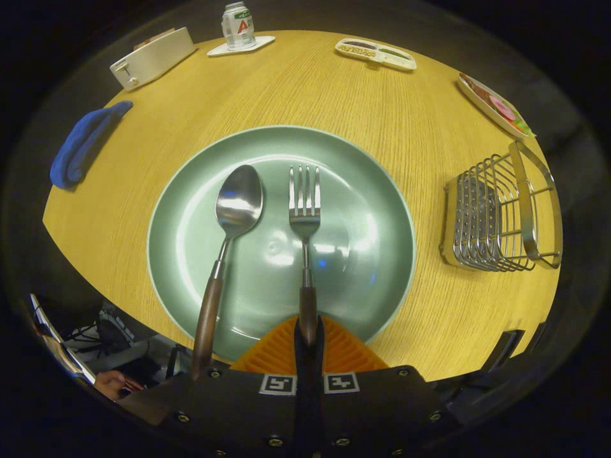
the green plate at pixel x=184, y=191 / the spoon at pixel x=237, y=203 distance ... 0.054 meters.
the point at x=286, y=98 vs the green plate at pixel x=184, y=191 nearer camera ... The green plate at pixel x=184, y=191.
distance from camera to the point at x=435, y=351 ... 0.145 meters.
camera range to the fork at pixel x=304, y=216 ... 0.166 meters.
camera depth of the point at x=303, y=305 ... 0.130 meters.
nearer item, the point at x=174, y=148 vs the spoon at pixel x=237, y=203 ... The spoon at pixel x=237, y=203.
